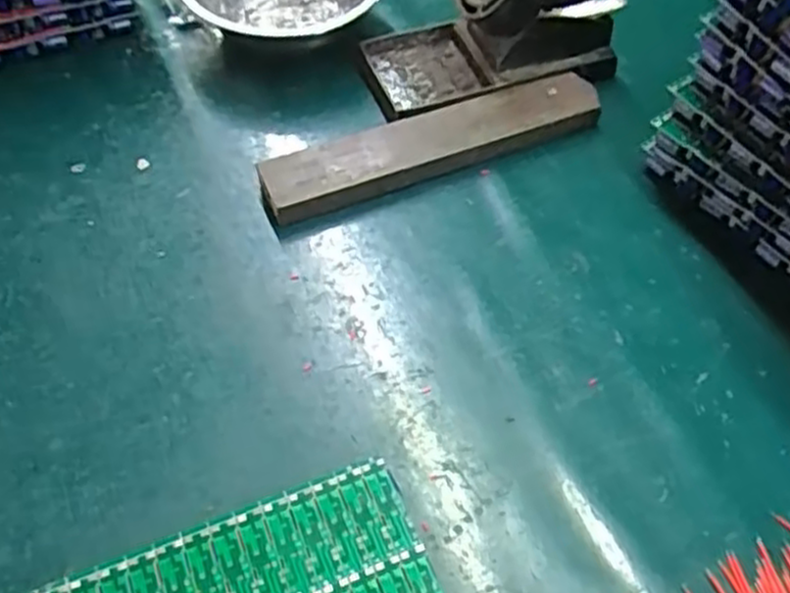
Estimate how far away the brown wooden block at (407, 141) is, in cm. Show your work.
Edge pixels: (262, 198), (598, 96)
Physical size ≈ 20.2 cm
Size in pixels = √((598 − 262)² + (198 − 96)²) = 351 px
Focal length ≈ 740 px
Depth = focal length × physical size / size in pixels = 740 × 20.2 / 351 = 42.6 cm
